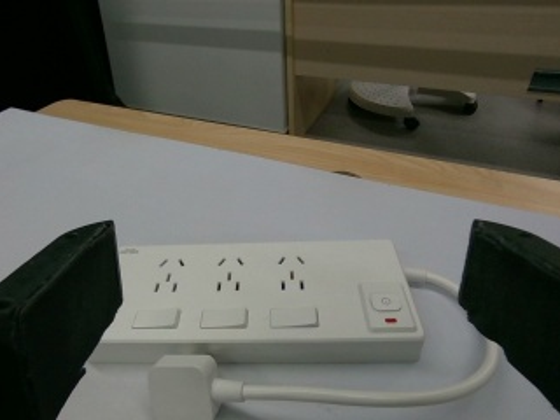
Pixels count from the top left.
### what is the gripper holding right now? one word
nothing

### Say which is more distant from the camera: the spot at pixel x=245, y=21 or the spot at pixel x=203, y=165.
spot at pixel x=245, y=21

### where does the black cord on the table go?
the cord on the table is actually white, and it curves from the right end of the power strip round to the plug in front.

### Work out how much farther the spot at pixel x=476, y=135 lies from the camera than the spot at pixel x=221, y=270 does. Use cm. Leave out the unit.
143

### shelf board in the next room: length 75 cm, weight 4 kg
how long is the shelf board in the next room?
75 cm

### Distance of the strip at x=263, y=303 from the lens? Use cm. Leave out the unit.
25

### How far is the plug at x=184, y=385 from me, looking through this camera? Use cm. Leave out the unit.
20

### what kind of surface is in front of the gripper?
it's a table with a plain pale top and a light wood edge.

